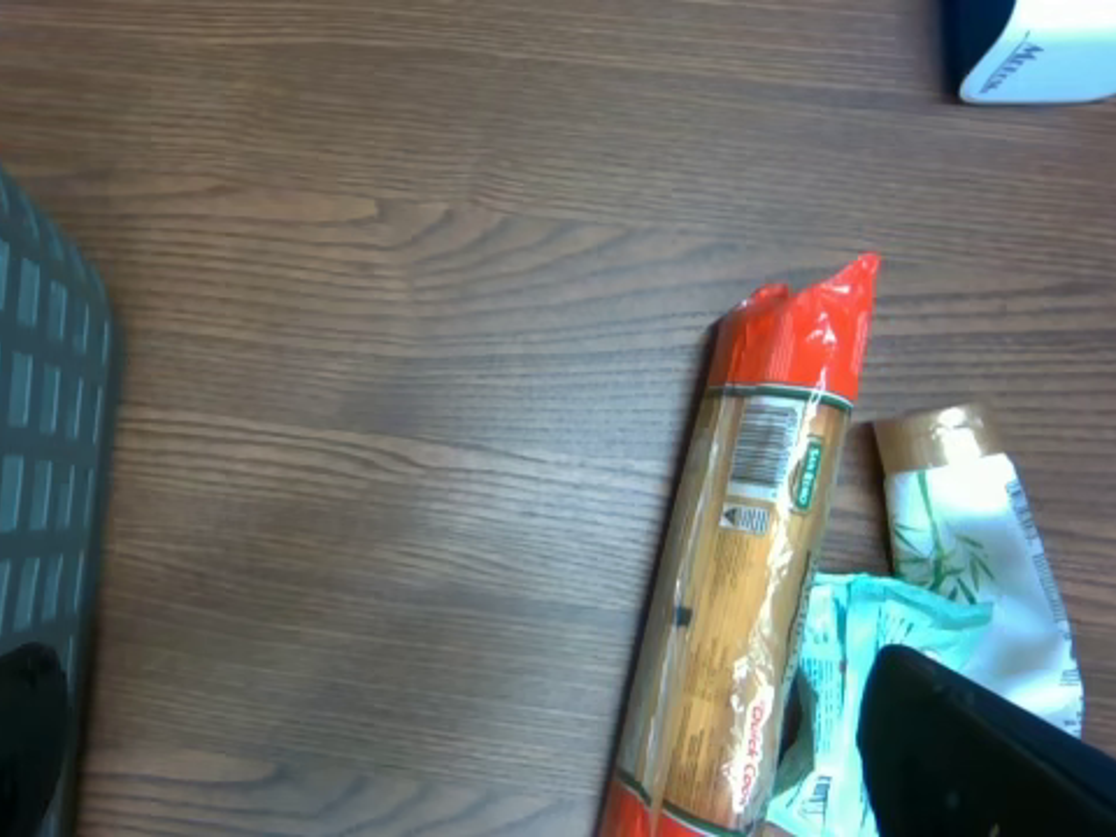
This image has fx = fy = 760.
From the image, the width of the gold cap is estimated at 2.5 centimetres.
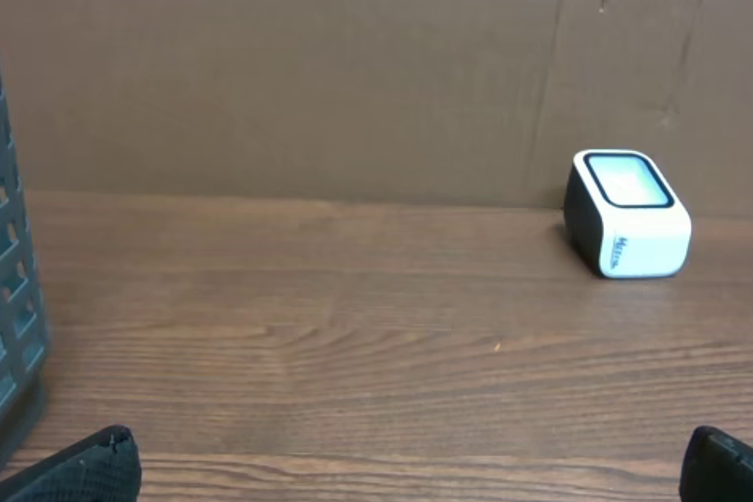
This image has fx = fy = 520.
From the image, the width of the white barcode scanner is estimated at 11.5 centimetres.
